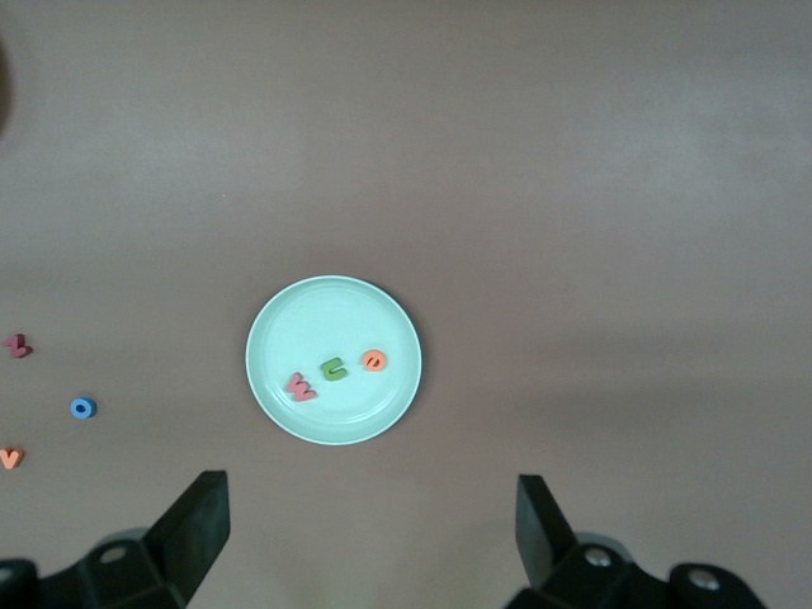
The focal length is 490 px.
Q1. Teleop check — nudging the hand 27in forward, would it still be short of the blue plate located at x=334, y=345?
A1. Nope.

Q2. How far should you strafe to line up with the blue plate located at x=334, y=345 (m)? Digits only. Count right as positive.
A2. -0.073

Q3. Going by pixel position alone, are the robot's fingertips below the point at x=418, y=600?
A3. Nope.

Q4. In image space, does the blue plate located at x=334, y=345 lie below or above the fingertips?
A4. Above.

